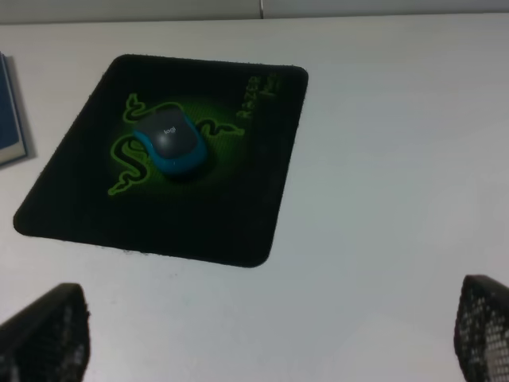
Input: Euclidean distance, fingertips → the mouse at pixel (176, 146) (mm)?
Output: 361 millimetres.
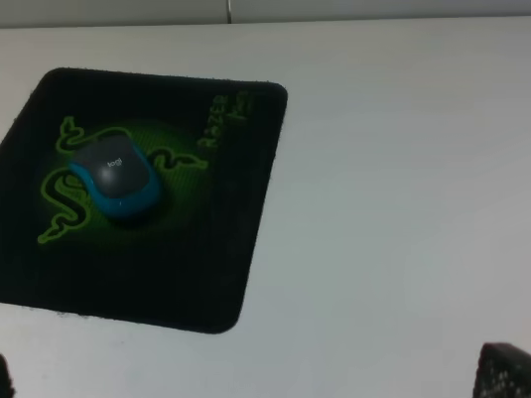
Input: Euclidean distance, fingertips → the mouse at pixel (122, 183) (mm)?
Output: 360 millimetres.
